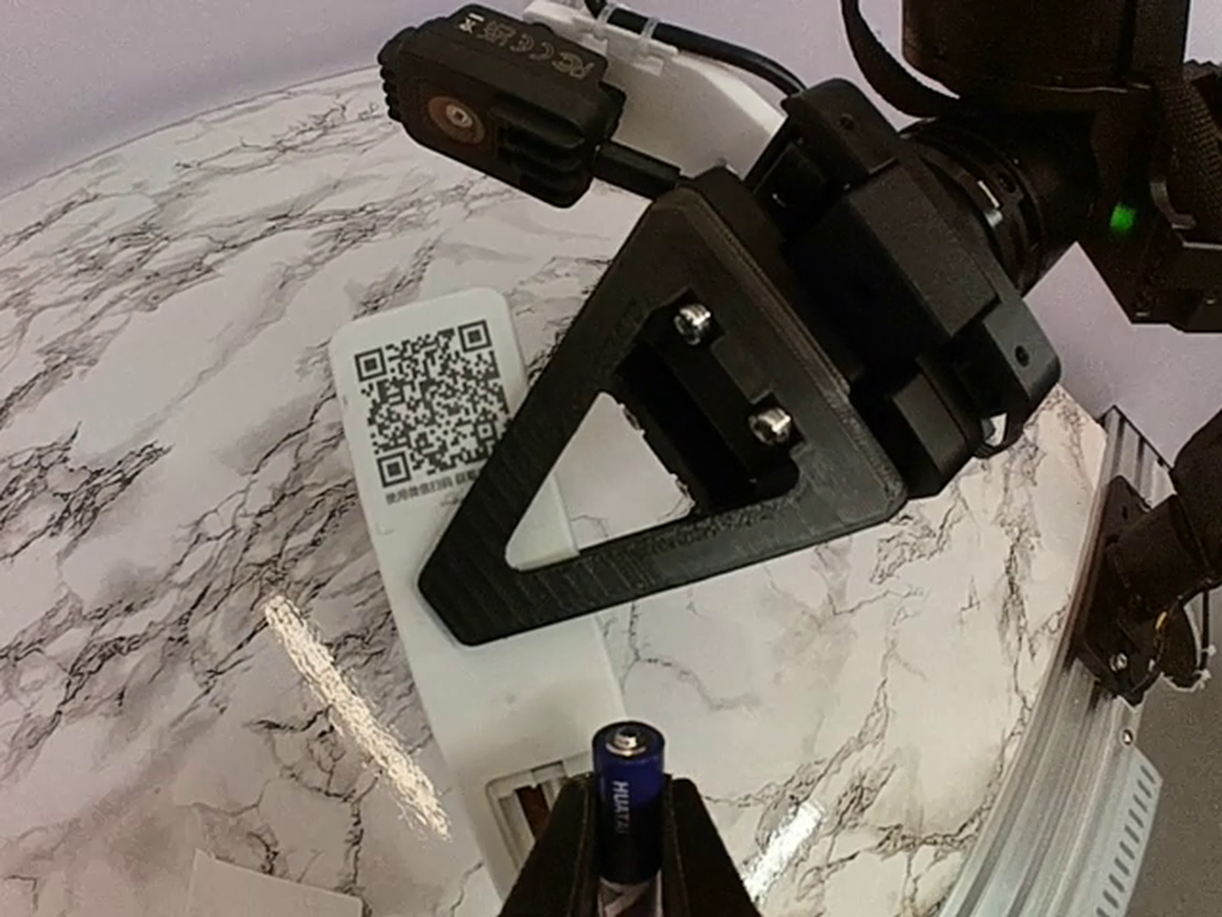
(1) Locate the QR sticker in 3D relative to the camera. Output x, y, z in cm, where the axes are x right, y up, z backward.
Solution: (-3.4, 1.5, -11.0)
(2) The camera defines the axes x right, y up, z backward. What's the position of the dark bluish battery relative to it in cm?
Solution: (0.1, -4.0, -8.2)
